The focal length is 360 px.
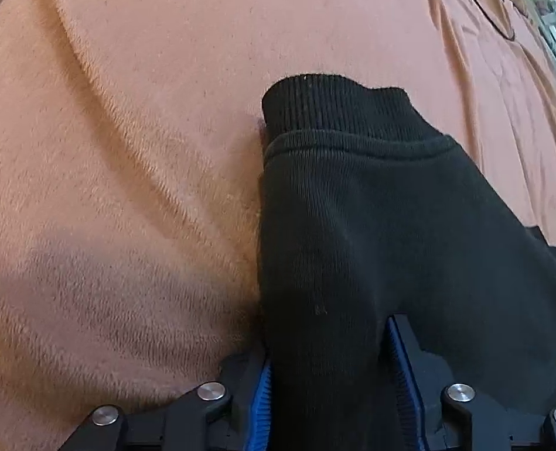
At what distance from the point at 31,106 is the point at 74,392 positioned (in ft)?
0.253

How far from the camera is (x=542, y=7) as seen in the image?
89.1cm

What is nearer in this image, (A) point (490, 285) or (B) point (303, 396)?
(B) point (303, 396)

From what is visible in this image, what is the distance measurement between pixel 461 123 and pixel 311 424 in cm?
21.1

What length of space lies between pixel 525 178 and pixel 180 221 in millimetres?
306

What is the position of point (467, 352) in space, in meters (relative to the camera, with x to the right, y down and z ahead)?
(0.077, 0.054, 0.129)

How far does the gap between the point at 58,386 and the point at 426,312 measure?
0.121 meters

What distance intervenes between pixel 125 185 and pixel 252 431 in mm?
71

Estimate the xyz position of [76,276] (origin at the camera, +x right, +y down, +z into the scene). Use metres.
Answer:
(-0.052, 0.013, 0.082)

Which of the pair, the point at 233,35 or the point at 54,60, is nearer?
the point at 54,60

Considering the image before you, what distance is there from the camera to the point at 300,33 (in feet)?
0.477

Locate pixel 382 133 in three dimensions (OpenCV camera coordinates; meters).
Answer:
(0.036, -0.032, 0.120)

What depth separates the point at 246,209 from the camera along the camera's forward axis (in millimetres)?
114

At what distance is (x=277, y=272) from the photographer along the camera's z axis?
0.097m

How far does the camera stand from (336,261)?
9.6 centimetres

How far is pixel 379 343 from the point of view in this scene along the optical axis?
0.103m

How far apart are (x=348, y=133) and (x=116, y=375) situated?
0.098 meters

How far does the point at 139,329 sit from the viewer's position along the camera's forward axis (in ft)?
0.290

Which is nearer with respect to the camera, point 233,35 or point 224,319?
point 224,319

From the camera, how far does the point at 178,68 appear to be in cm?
11.0

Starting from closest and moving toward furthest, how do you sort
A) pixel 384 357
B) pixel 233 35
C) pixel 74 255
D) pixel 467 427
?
pixel 467 427, pixel 74 255, pixel 384 357, pixel 233 35

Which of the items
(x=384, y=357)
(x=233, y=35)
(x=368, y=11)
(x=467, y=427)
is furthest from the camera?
(x=368, y=11)

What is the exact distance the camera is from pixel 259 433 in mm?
73
